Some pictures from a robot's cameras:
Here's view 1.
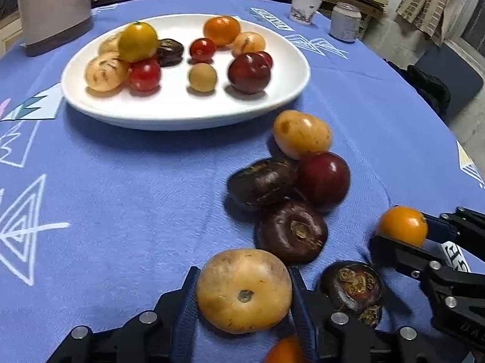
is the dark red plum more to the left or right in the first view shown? right
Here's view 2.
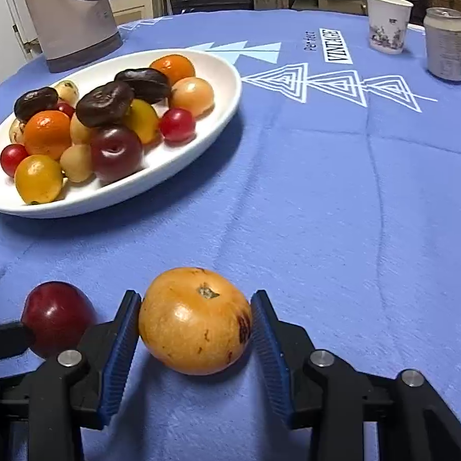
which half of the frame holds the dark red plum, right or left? left
